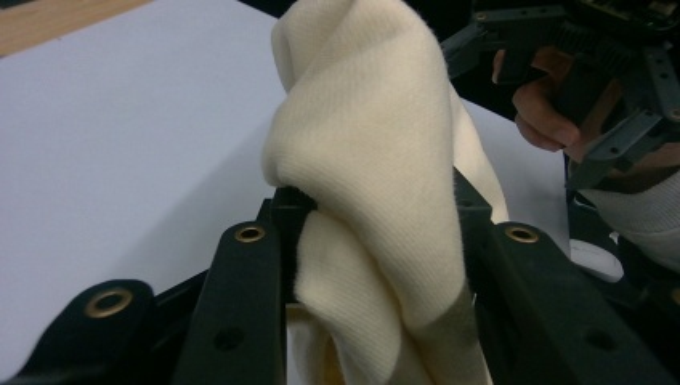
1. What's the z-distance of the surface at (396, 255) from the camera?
Roughly 67 mm.
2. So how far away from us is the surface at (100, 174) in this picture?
The surface at (100, 174) sits about 241 mm away.
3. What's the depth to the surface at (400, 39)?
76 mm, roughly.
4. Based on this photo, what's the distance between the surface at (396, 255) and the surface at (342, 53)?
Around 48 mm.
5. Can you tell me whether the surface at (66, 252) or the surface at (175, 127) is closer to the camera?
Looks like the surface at (66, 252).
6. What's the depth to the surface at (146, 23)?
Looks like 367 mm.
